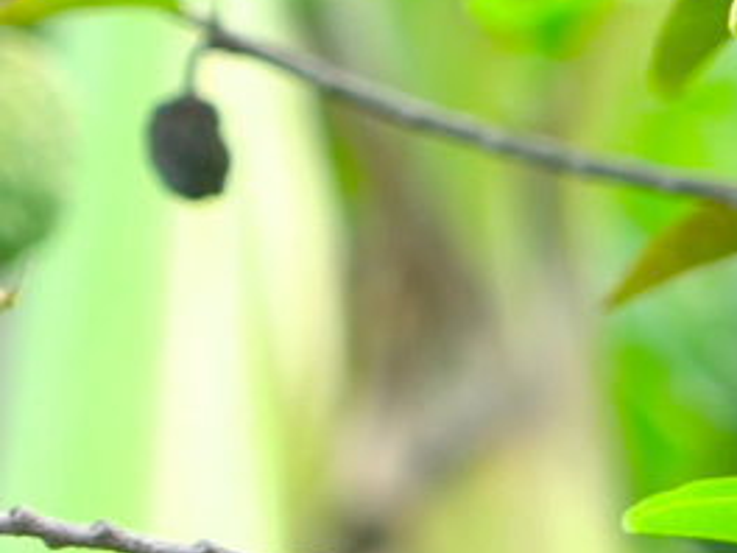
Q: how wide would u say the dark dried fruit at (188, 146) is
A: 2.1 centimeters.
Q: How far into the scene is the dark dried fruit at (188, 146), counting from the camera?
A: 83.3 centimeters.
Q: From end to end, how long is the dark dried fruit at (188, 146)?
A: 3.0 centimeters.
